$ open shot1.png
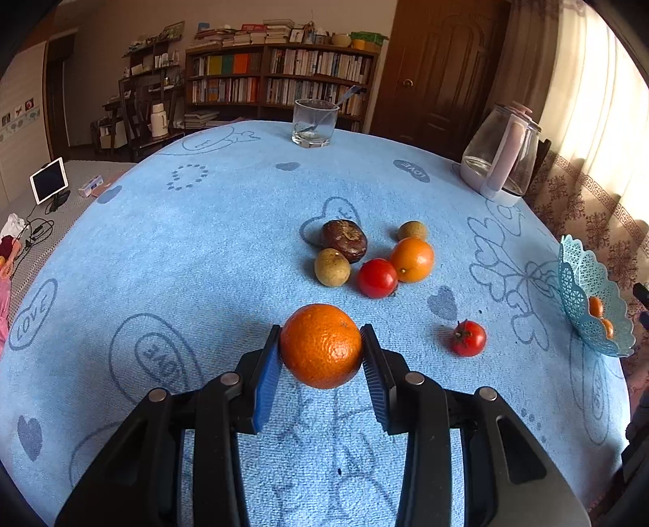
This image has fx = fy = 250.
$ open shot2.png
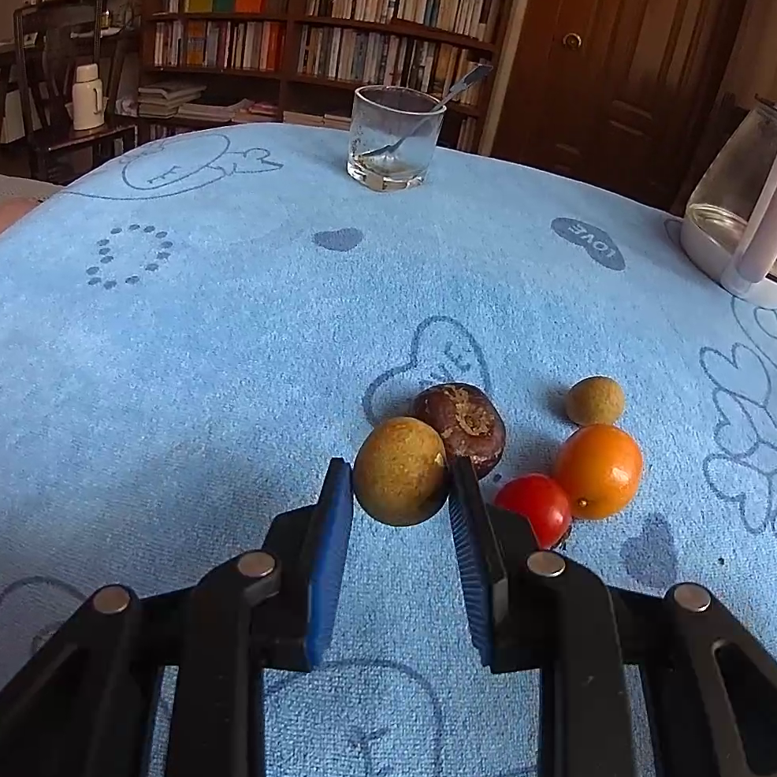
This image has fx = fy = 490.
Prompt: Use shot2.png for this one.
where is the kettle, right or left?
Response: right

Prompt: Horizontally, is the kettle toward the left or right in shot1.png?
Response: left

